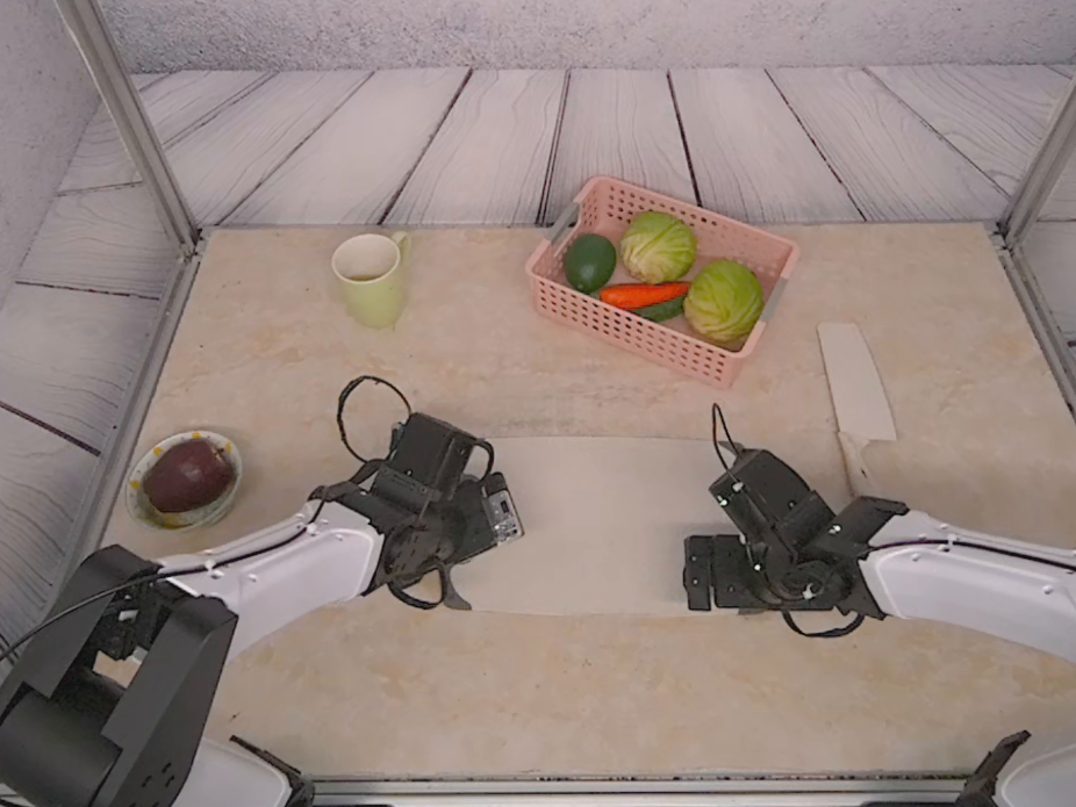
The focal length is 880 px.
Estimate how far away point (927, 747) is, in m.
0.805
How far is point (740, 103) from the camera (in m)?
1.115
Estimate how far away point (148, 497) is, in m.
0.920
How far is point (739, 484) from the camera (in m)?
0.718
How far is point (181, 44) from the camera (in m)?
1.054
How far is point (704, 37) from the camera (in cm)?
104.4
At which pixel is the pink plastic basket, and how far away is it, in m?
(600, 207), 1.216 m
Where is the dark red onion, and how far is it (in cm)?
(160, 477), 91.8 cm
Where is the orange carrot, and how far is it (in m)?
(624, 297), 1.116 m
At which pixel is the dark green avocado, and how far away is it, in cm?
(588, 264), 114.9 cm
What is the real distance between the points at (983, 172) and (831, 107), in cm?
26.9
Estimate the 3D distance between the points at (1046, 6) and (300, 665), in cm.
108.5
